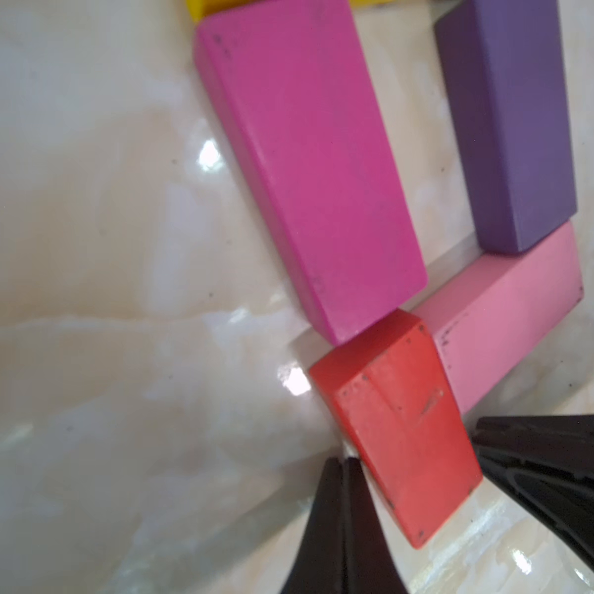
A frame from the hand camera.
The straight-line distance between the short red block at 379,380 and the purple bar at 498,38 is 79mm.
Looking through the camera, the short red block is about 77mm away.
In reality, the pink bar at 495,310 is 31mm wide.
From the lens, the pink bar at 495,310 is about 93mm away.
